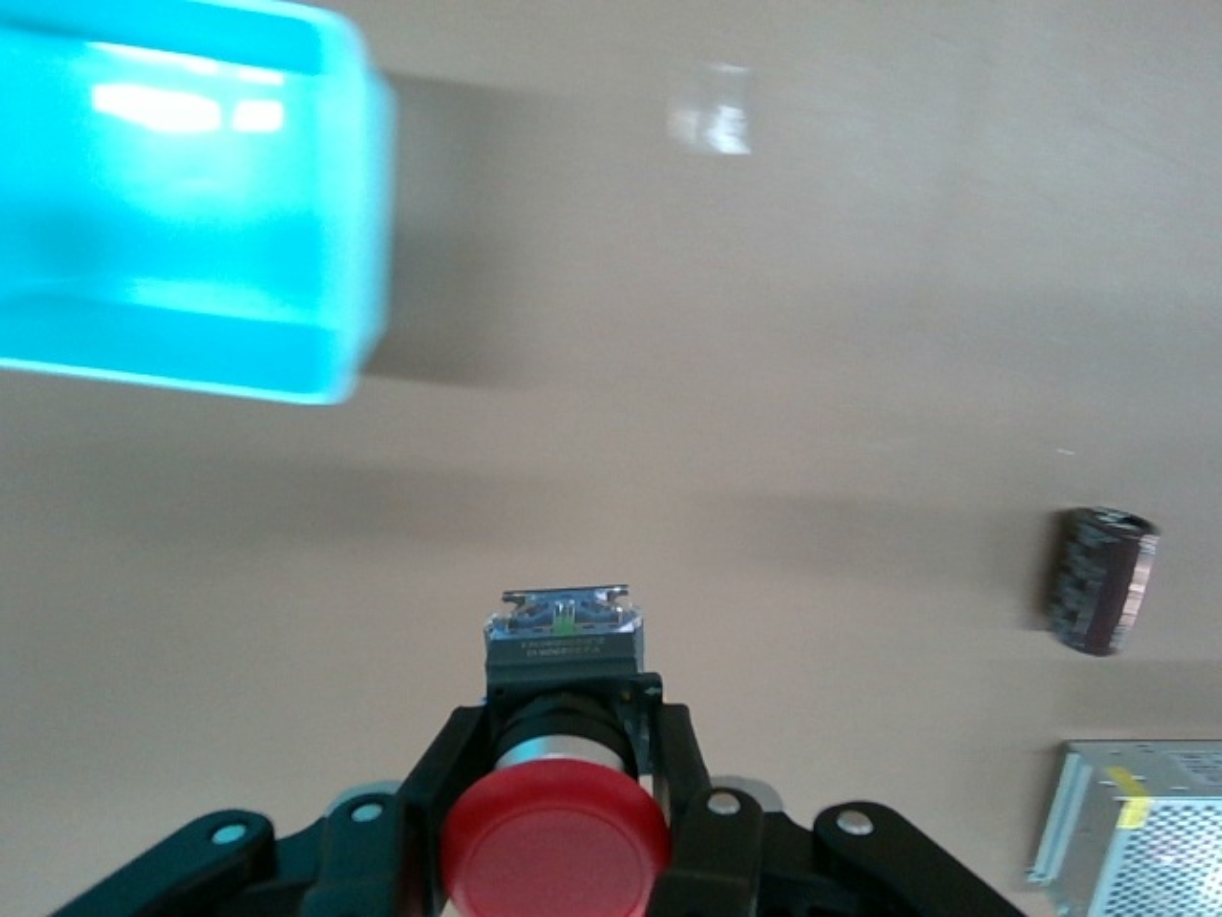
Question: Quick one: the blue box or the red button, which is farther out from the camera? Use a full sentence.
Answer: Comparing the red button with the blue box, the object at greater depth is the blue box.

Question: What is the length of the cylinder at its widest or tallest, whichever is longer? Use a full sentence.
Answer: The longest side of the cylinder is approximately 2.5 inches.

